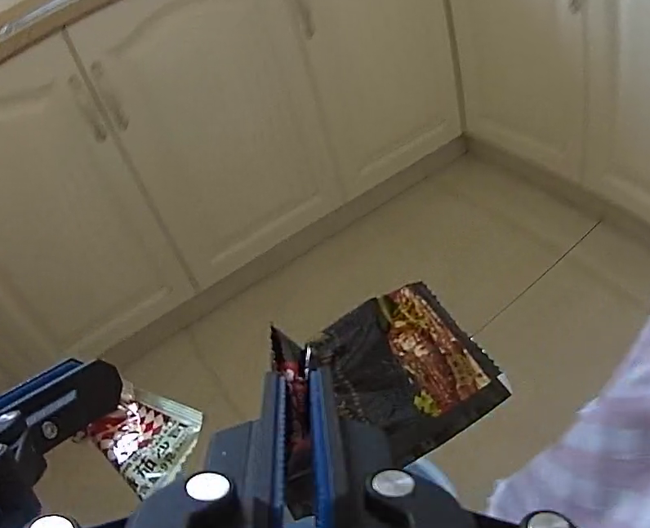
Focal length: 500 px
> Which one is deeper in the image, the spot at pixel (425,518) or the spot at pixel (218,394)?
spot at pixel (218,394)
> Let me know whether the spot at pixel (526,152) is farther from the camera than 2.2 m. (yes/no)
no
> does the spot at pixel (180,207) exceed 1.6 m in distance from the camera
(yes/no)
no
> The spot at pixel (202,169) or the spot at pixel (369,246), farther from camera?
spot at pixel (369,246)
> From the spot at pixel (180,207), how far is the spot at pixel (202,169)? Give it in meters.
0.091
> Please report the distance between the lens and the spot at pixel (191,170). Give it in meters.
0.974
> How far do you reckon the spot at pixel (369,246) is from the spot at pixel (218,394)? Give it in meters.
0.508
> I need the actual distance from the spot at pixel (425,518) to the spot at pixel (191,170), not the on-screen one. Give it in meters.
0.973
